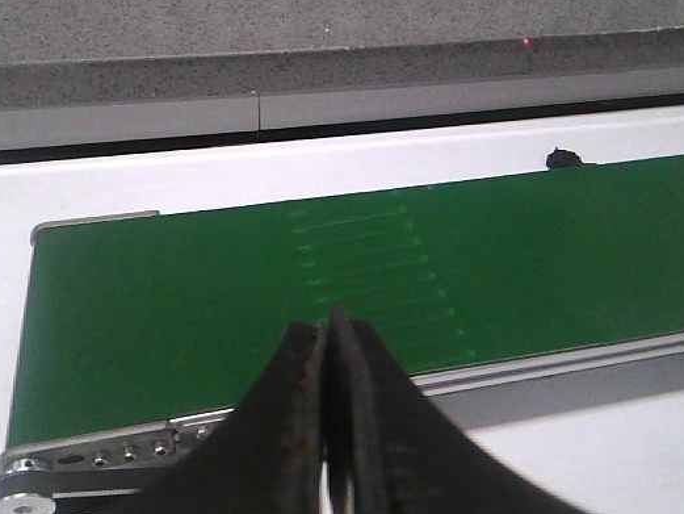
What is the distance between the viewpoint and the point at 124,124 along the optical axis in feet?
1.806

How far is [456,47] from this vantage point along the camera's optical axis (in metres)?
0.567

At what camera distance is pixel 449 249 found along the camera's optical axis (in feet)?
1.362

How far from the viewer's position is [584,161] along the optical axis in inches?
23.67

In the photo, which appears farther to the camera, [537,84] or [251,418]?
[537,84]

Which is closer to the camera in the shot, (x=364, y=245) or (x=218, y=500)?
(x=218, y=500)

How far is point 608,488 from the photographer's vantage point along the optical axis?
1.263 feet

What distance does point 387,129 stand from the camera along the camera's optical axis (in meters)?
0.620

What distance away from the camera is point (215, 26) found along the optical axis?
54.4cm

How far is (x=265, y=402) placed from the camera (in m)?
0.087

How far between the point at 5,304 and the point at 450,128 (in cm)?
41.4

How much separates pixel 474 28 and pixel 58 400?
45.6 centimetres

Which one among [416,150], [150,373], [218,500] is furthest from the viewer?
[416,150]

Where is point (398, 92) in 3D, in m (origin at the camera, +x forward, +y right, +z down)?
(0.590, 0.052, -0.152)

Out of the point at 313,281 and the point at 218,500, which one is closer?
the point at 218,500

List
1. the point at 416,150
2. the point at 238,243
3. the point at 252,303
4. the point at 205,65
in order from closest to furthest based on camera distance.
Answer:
1. the point at 252,303
2. the point at 238,243
3. the point at 205,65
4. the point at 416,150

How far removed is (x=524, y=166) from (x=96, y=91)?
0.378 m

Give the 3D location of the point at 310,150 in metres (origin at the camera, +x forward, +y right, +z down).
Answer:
(0.586, -0.029, -0.098)

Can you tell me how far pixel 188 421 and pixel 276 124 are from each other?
33.4cm

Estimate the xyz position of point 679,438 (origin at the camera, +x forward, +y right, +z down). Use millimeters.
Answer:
(410, 205, 110)

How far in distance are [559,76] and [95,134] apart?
0.438 meters

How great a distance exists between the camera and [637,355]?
0.379 metres

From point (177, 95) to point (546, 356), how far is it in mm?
359
